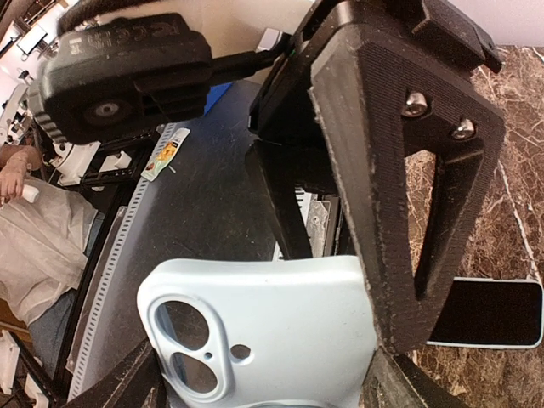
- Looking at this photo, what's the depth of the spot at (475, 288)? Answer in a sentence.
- The camera is separated from the spot at (475, 288) by 25.0 cm.
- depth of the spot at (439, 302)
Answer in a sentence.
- The camera's distance to the spot at (439, 302) comes out to 7.0 cm.
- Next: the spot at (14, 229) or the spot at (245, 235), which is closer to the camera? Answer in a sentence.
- Between the spot at (245, 235) and the spot at (14, 229), the nearer to the camera turns out to be the spot at (245, 235).
